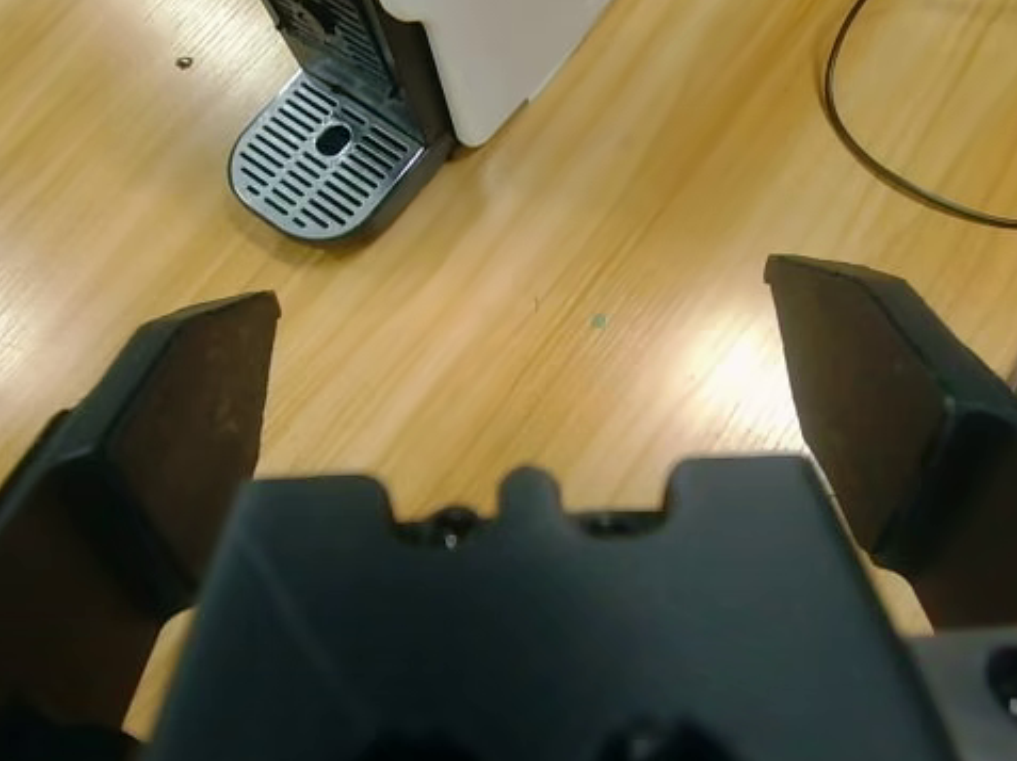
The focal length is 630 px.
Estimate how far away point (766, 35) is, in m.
0.346
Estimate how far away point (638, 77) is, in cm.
34.3
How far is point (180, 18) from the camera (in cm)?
37.4
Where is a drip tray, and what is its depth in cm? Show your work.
Location: (325, 167)
Edge pixels: (256, 119), (391, 215)
Apparent size = sqrt((391 - 256)^2 + (215 - 119)^2) = 166 px
Actual size: about 8.5 cm
Depth = focal length * actual size / apparent size = 630 * 8.5 / 166 = 32.3 cm
